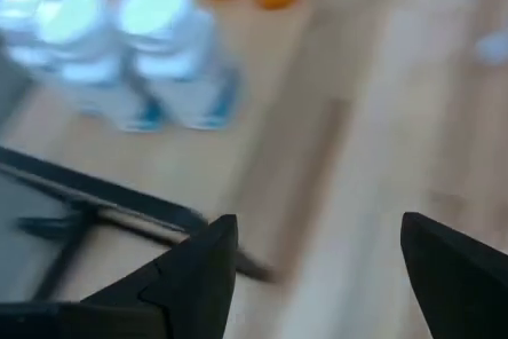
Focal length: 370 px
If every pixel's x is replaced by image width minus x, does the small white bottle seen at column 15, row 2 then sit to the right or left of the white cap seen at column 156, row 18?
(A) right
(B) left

(A) right

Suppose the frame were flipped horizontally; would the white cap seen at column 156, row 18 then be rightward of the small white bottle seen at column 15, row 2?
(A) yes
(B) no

(B) no

